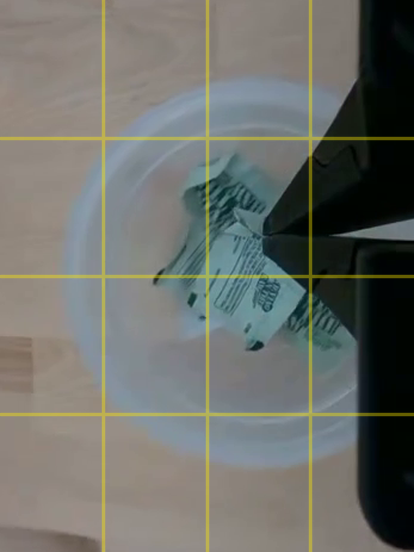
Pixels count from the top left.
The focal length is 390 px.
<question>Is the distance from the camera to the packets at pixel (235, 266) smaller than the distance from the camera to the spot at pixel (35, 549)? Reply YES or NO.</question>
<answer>YES.</answer>
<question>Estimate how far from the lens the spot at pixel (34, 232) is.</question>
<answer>17.5 cm.</answer>
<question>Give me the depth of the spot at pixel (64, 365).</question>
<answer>17.6 cm.</answer>
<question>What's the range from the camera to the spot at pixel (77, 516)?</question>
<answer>17.9 cm.</answer>
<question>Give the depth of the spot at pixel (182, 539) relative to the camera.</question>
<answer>17.0 cm.</answer>
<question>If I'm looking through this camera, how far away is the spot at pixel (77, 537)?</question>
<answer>17.9 cm.</answer>
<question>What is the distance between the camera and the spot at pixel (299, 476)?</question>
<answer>15.9 cm.</answer>
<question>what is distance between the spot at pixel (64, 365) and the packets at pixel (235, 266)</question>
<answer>9.5 cm.</answer>
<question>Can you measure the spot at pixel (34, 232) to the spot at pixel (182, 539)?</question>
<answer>15.2 cm.</answer>
